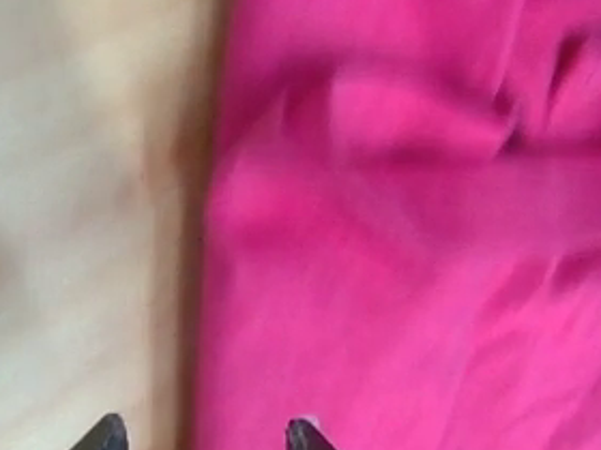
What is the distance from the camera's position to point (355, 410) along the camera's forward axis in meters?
0.235

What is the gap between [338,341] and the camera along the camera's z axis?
0.727 ft

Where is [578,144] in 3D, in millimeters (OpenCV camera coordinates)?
(90, -25, 288)

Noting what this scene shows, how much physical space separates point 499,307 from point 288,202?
0.399 ft

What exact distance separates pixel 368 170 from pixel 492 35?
0.170 ft

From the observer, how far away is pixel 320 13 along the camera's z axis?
0.195 m

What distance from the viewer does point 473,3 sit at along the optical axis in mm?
225

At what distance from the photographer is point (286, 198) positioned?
0.198m

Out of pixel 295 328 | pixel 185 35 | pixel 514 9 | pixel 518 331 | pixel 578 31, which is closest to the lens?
pixel 185 35

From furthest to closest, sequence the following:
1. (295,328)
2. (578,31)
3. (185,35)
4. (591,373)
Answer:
(591,373)
(578,31)
(295,328)
(185,35)

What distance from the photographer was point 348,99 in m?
0.206

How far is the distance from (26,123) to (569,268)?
0.212m

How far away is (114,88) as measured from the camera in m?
0.174

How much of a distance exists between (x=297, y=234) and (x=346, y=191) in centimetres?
1.5

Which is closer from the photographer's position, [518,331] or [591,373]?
[518,331]

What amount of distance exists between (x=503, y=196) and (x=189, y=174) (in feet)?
0.323

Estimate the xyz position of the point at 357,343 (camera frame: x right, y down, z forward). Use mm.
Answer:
(15, 33, 228)

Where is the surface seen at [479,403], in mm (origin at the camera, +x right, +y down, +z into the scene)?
(62, 62, 293)

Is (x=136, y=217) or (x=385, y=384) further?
(x=385, y=384)

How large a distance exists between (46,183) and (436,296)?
0.126 metres

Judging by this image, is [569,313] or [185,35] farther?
[569,313]

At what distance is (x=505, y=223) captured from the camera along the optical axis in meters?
0.241

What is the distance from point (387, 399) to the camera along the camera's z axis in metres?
0.245
